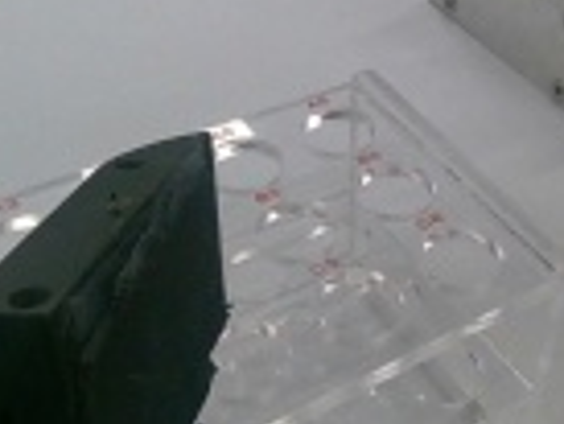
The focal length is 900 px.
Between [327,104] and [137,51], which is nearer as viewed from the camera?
[327,104]

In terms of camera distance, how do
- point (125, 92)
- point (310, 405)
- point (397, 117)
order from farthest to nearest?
point (125, 92) > point (397, 117) > point (310, 405)

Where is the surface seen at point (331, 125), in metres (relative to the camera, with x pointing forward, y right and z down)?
(0.211, 0.012, -0.020)

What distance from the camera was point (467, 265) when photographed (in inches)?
6.95

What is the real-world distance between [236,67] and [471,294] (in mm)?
202

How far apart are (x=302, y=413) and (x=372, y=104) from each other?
8.5 cm

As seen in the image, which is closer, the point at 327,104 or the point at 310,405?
the point at 310,405

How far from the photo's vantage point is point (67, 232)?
83 millimetres

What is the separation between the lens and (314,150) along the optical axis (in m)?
0.205

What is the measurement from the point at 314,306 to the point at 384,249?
0.020m

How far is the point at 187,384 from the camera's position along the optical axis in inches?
3.70

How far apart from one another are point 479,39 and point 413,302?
0.708 ft

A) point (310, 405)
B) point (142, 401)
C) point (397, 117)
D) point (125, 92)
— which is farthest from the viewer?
point (125, 92)

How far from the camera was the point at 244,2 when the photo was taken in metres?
0.388

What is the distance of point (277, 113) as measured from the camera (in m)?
0.215

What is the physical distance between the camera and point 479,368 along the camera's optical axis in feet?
0.598

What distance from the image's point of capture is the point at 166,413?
8.8 cm

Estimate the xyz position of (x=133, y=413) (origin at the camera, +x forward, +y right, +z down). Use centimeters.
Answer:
(8.1, -1.2, 1.7)

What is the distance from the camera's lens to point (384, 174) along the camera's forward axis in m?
0.197

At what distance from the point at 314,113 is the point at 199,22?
0.580 feet

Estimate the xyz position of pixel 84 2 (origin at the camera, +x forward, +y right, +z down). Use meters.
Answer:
(0.392, -0.081, -0.089)

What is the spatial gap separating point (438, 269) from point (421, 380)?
2.8cm

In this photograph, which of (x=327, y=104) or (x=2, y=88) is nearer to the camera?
(x=327, y=104)
